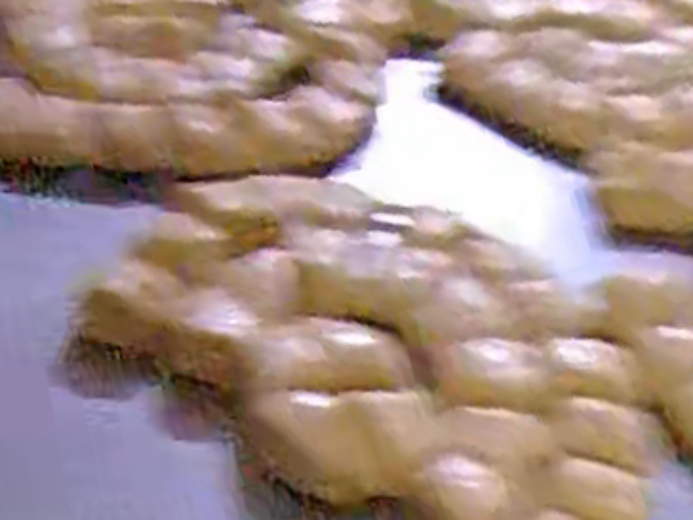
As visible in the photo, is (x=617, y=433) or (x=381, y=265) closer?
(x=617, y=433)

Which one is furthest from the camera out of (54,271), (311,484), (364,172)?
(364,172)

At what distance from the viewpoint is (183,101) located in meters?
0.756

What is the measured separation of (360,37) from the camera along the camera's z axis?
86.3 cm

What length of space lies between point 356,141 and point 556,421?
25.0 centimetres

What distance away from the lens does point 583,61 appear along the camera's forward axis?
2.799 feet

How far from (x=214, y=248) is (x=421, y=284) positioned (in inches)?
4.31

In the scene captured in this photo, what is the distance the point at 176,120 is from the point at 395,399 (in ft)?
0.781

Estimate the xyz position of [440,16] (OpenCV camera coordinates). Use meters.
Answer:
(0.064, -0.165, 0.879)

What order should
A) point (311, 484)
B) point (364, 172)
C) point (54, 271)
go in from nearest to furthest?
1. point (311, 484)
2. point (54, 271)
3. point (364, 172)

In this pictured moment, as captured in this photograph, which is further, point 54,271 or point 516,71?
point 516,71

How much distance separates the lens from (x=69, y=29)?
2.624 ft

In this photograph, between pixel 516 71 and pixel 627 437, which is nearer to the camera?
pixel 627 437

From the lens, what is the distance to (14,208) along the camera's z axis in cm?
68.1

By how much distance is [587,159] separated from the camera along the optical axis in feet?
2.667

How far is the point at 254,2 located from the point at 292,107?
0.375ft

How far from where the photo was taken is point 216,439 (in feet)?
1.956

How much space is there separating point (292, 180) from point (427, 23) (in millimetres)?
203

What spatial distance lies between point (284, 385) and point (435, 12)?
0.359 meters

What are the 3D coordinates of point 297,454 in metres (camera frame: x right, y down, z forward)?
(-0.022, 0.088, 0.591)

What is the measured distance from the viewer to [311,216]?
0.708 m

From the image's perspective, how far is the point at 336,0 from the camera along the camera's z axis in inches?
34.05

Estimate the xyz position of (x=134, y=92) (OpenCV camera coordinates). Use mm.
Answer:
(-124, -98, 748)
